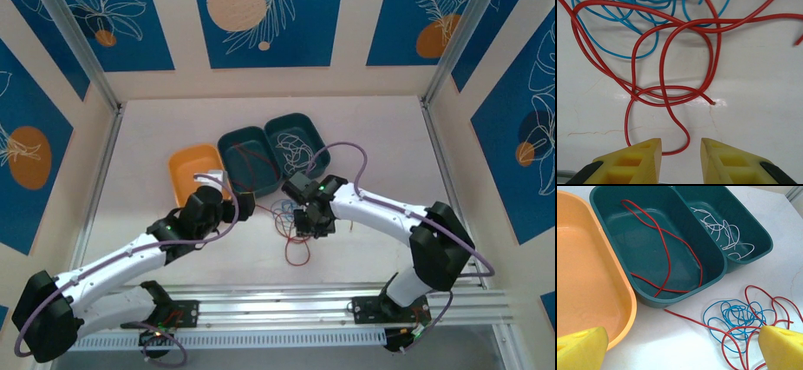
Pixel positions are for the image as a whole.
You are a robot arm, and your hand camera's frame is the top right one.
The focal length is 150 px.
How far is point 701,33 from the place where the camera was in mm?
122

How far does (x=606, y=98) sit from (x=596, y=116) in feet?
0.09

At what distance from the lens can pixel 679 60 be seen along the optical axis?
0.439 feet

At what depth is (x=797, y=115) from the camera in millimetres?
143

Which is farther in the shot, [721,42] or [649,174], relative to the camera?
[721,42]

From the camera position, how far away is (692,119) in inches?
6.11

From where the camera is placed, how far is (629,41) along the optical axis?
132 millimetres

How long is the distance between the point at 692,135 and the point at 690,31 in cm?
10.5

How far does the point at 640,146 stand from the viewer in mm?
78

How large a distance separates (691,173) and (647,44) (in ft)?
0.52

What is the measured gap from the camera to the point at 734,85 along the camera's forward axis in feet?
0.45

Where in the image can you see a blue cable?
[619, 19]

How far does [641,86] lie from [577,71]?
65 millimetres

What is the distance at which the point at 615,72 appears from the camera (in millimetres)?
144

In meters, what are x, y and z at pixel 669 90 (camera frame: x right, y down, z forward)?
(-0.009, -0.001, 0.146)

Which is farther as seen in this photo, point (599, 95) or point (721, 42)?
point (599, 95)

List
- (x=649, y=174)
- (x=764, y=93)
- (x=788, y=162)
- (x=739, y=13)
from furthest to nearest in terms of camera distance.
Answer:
(x=788, y=162) > (x=764, y=93) > (x=739, y=13) > (x=649, y=174)

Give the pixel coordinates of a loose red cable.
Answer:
[668, 95]

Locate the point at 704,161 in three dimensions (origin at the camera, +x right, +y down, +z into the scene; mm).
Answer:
(14, 38, 82)
